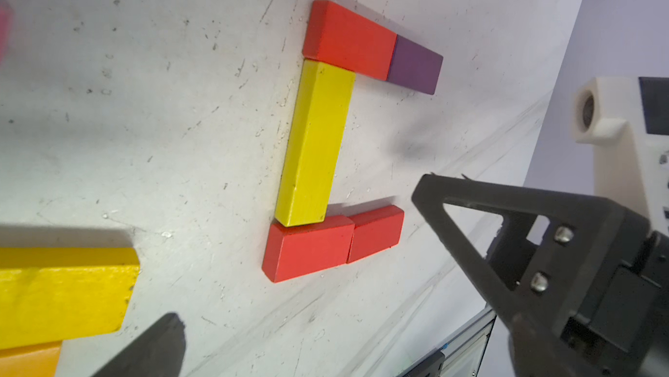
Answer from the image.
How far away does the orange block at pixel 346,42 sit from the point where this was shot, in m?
Roughly 0.183 m.
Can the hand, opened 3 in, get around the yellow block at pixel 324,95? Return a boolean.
true
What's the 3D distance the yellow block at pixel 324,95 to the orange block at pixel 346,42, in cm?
Straight line: 3.0 cm.
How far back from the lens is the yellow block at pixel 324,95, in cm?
Looks like 18.2 cm.
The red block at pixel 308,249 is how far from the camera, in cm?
Approximately 20.5 cm.
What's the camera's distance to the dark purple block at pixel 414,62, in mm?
Roughly 230 mm.
